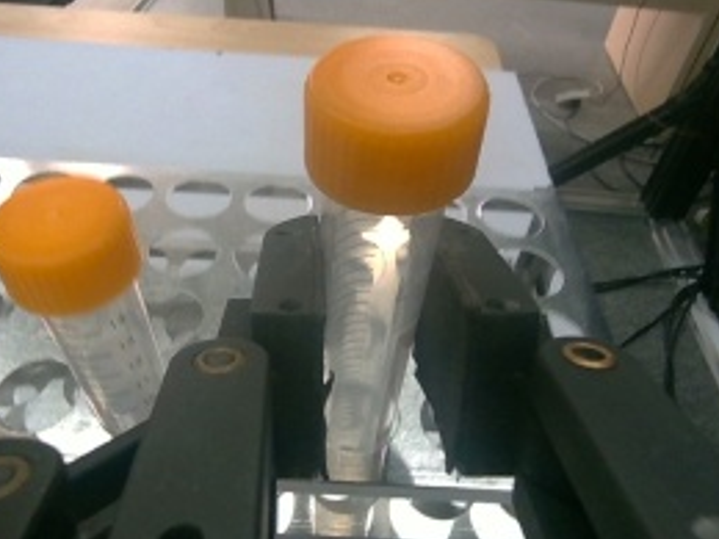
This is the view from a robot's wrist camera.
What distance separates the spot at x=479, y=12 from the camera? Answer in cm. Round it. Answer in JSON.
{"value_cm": 223}

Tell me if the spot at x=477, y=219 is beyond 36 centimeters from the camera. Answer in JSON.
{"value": false}

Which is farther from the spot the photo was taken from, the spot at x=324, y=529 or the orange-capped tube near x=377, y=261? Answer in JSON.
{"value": "spot at x=324, y=529"}

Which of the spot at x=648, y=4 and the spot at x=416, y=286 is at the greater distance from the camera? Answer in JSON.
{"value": "spot at x=648, y=4"}

